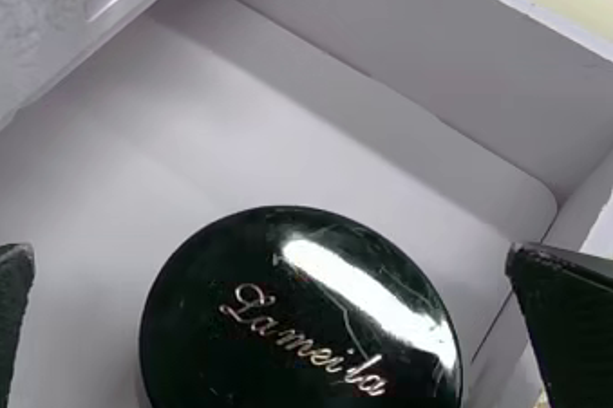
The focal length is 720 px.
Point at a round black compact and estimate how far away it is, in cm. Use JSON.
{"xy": [302, 356], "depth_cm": 8.8}
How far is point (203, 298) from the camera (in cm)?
9.3
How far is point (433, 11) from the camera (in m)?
0.159
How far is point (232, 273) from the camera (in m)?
0.095
